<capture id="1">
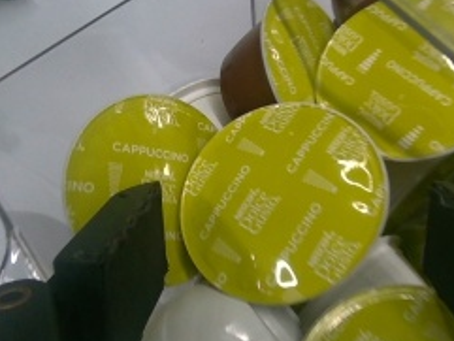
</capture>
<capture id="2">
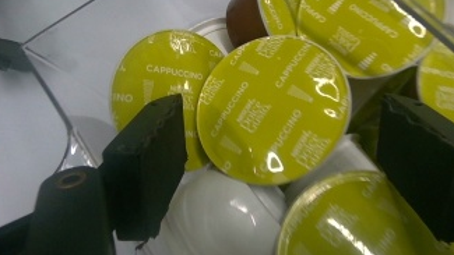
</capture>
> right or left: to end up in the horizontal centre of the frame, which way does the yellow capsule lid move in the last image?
left
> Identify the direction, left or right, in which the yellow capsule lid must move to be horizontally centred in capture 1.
left
